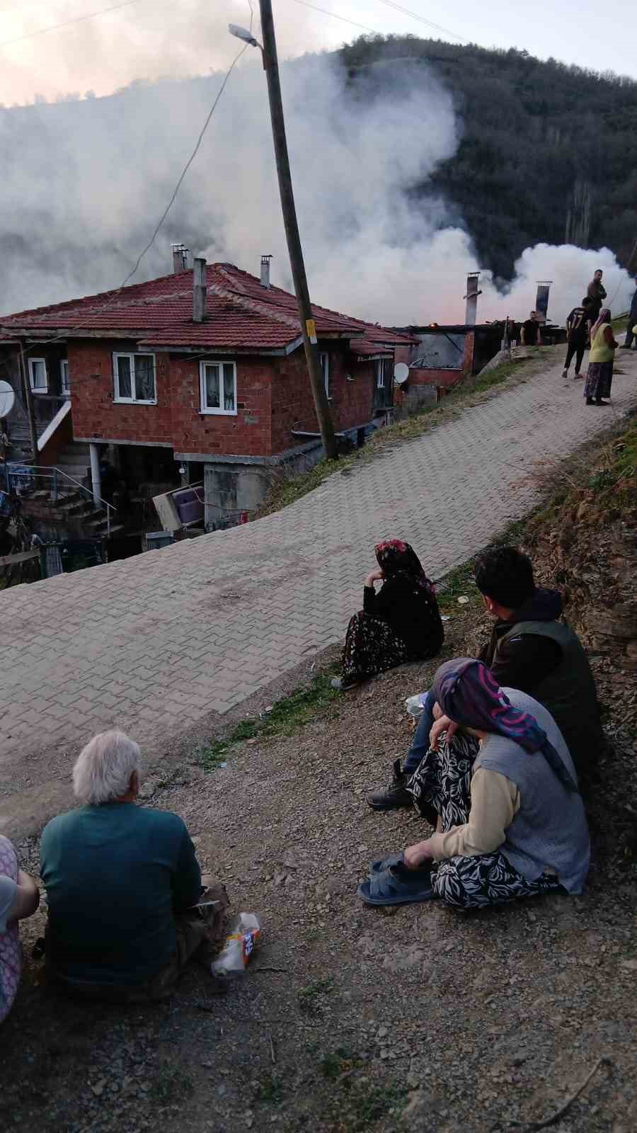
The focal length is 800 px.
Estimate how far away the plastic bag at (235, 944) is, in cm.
296.9
